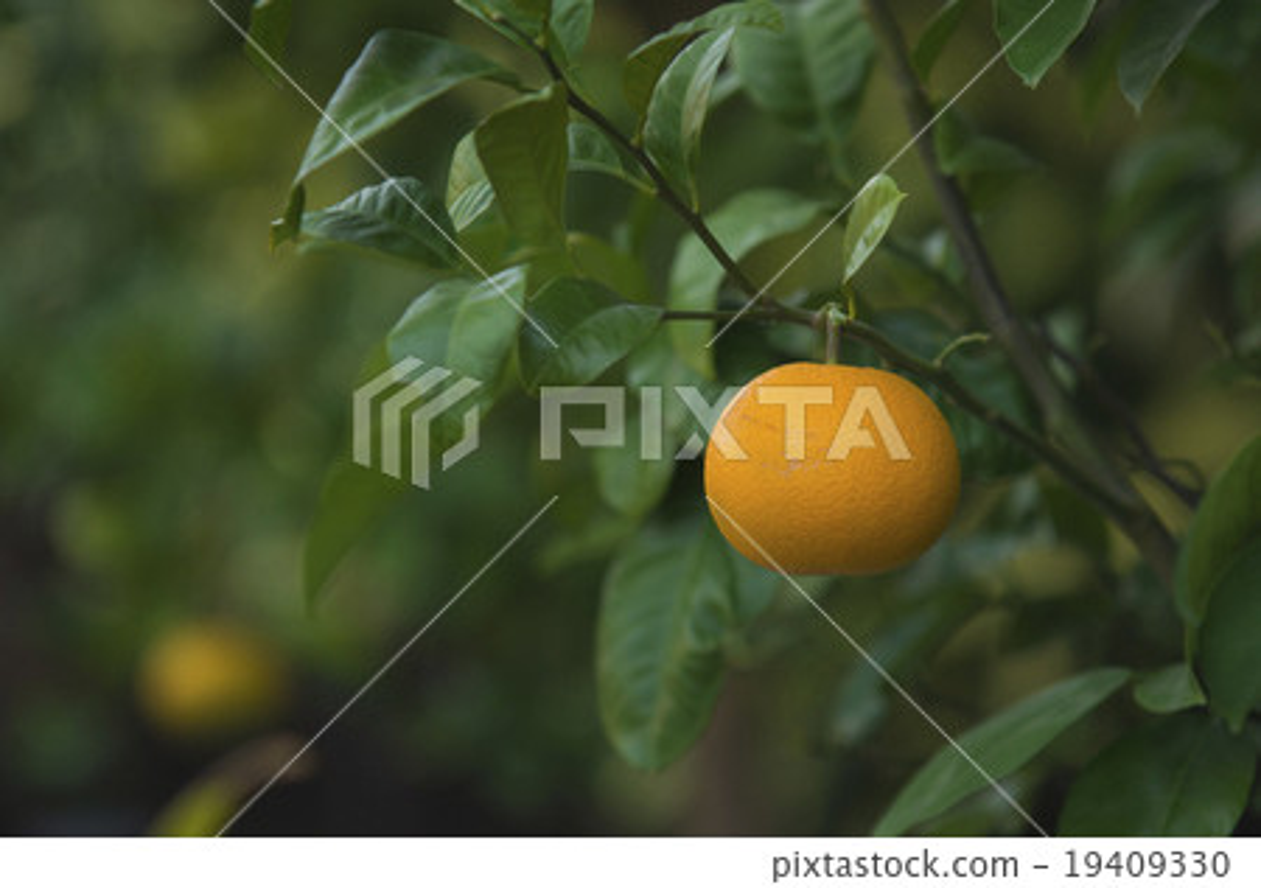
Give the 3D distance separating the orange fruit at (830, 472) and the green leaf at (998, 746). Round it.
14cm

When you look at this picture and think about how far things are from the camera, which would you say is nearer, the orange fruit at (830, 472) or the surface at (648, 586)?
the orange fruit at (830, 472)

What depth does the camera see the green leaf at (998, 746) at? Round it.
64cm

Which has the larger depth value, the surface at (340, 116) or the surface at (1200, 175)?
the surface at (1200, 175)

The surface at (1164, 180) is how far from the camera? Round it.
90cm

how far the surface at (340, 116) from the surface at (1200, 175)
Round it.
51cm

